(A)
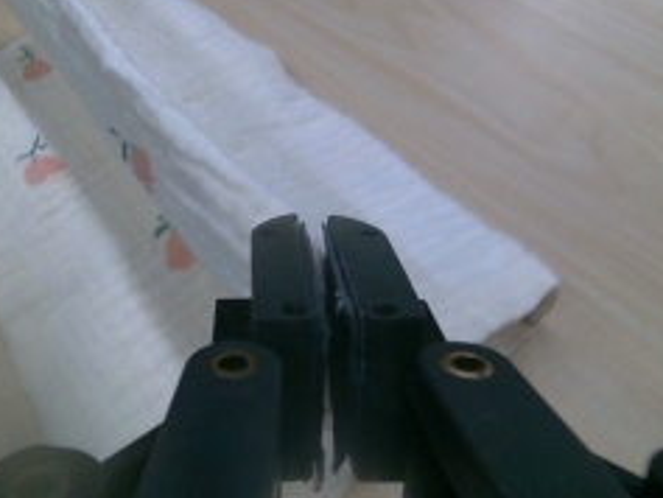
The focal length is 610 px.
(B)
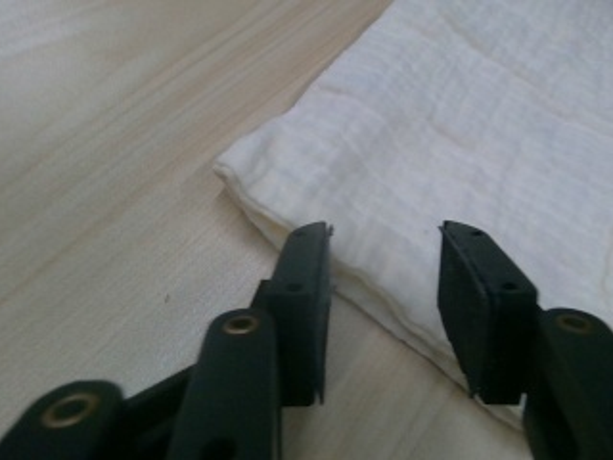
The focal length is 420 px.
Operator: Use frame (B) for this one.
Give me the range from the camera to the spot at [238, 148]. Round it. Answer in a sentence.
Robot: The spot at [238, 148] has a depth from the camera of 0.14 m.
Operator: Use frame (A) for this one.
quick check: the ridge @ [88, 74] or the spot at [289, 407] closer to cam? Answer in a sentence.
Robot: Of the ridge @ [88, 74] and the spot at [289, 407], the one in front from the camera's view is the spot at [289, 407].
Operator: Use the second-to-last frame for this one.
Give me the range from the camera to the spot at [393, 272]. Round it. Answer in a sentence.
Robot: Looking through the camera, the spot at [393, 272] is about 0.09 m away.
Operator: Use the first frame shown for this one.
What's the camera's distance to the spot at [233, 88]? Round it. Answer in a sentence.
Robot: The range from the camera to the spot at [233, 88] is 0.26 m.
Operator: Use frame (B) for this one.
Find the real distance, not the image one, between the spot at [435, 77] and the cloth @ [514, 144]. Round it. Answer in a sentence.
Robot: The distance of the spot at [435, 77] from the cloth @ [514, 144] is about 0.04 m.
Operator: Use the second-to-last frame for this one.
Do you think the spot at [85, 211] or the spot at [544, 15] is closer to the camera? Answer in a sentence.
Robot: Comparing the spot at [85, 211] with the spot at [544, 15], the nearer to the camera is the spot at [85, 211].
